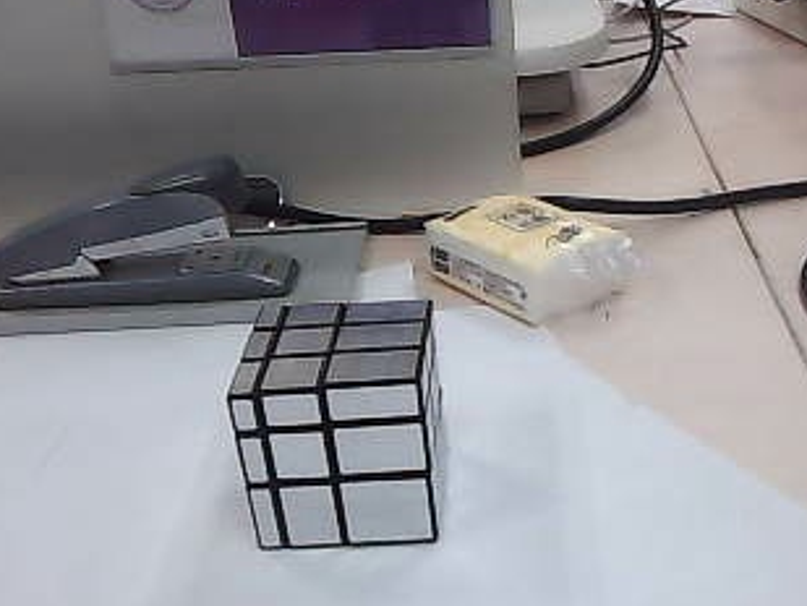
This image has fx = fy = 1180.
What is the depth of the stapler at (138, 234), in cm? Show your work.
Real size ≈ 5.2 cm
Edge pixels: (136, 184), (141, 304)
Apparent size = √((141 − 136)² + (304 − 184)²) = 120 px
Distance from the camera = focal length × real size / apparent size = 1180 × 5.2 / 120 = 51.1 cm
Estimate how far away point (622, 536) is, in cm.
36.3
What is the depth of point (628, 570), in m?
0.348
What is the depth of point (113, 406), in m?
0.457
